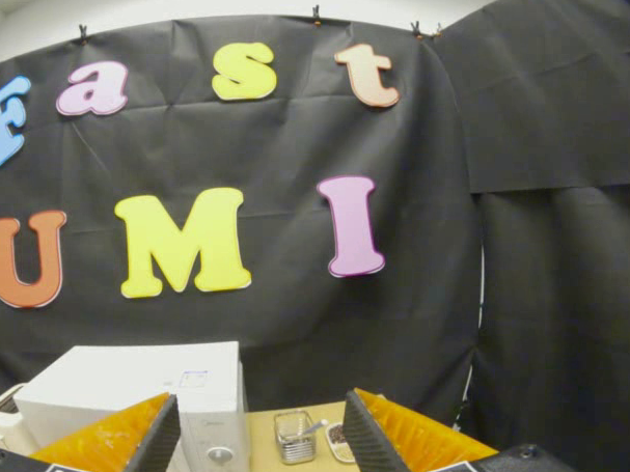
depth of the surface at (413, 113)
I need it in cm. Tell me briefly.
97.8cm, roughly.
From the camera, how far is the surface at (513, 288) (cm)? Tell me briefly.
Roughly 89.8cm from the viewpoint.
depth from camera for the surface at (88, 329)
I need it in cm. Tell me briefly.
It's about 73.3cm away.
